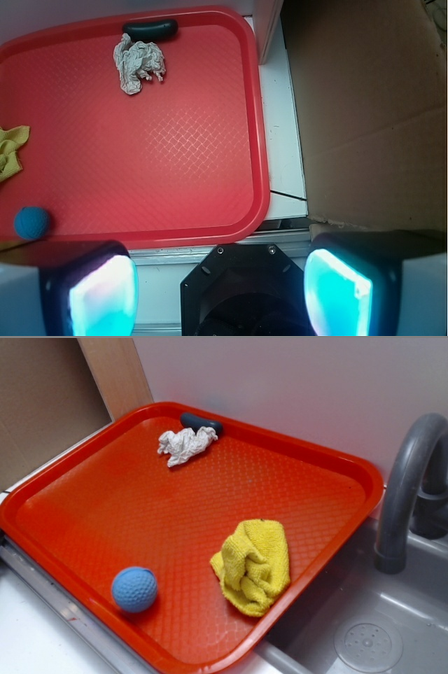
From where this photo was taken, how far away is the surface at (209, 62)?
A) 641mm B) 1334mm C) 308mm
C
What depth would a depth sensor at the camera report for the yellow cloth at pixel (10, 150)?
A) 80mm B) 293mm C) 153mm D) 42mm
B
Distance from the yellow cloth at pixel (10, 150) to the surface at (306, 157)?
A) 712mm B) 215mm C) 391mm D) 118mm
C
